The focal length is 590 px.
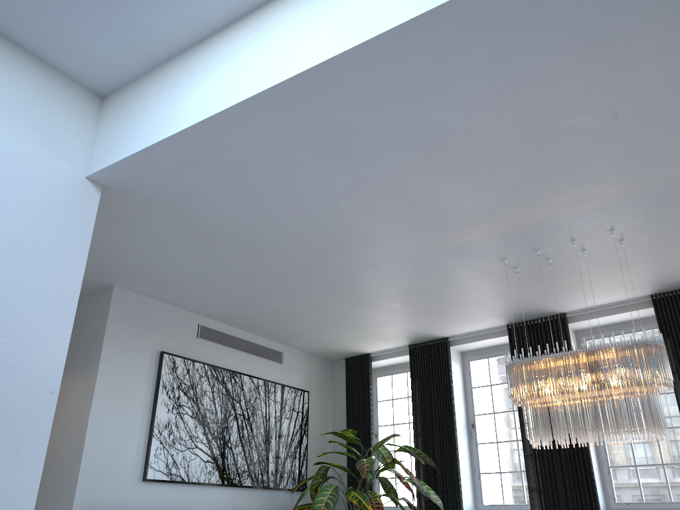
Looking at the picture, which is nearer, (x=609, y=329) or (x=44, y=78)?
(x=44, y=78)

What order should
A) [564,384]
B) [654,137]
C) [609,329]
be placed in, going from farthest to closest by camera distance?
[609,329], [564,384], [654,137]

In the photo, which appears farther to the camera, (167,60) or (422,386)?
(422,386)

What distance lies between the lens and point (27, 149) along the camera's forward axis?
3.82 m

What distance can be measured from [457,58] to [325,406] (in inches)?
254

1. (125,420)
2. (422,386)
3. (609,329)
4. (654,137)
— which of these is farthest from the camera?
(422,386)

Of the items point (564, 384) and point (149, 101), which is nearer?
point (149, 101)

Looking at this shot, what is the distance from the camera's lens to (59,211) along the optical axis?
389cm

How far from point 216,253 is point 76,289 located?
5.17ft

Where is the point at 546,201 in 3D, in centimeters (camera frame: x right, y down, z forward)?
(155, -22, 442)

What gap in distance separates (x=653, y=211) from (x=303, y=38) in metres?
3.08

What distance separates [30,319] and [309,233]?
217 cm

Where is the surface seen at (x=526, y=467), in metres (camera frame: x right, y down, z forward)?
(2.05, 2.59, 6.46)

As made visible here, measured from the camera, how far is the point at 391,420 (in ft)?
27.3

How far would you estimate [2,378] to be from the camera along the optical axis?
3335 millimetres

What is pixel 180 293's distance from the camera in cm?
624

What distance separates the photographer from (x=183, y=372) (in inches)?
253

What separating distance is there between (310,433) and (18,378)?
5.21 meters

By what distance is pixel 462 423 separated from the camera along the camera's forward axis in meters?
7.44

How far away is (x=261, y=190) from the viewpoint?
4.28 meters

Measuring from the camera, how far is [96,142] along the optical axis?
422cm

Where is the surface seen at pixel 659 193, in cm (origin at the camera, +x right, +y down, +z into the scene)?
(234, -28, 431)

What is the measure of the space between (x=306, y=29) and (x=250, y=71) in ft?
1.38
